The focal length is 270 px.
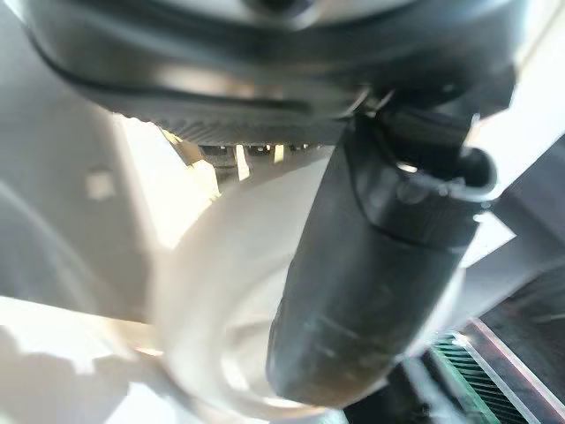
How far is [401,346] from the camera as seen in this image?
0.233 ft

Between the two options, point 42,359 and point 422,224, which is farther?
point 42,359

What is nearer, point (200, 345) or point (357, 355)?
point (357, 355)

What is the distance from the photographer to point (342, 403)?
0.304 ft

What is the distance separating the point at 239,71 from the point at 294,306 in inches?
2.42

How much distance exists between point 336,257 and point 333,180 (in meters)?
0.018

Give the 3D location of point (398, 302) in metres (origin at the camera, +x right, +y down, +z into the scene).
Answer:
(0.024, 0.019, 0.063)

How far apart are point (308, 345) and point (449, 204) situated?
56mm

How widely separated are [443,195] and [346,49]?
0.030m

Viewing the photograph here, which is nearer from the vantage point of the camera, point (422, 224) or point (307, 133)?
point (422, 224)

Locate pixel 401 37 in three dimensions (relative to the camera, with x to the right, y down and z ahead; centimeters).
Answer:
(1.7, -3.0, 4.3)

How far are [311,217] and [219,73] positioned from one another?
3.7 cm

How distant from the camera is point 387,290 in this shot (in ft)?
0.200

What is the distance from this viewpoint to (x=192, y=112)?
0.060 m

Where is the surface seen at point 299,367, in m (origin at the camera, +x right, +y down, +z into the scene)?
(0.001, 0.047, 0.087)

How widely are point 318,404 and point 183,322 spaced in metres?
0.077

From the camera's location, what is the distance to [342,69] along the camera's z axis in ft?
0.158

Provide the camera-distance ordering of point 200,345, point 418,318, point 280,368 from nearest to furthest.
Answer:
point 418,318, point 280,368, point 200,345

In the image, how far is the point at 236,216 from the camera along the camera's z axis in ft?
0.371

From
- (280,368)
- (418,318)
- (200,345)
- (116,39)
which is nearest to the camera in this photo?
(116,39)

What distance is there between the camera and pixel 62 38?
0.045 m

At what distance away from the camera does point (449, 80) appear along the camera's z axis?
0.165ft

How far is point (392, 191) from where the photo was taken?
0.161 feet
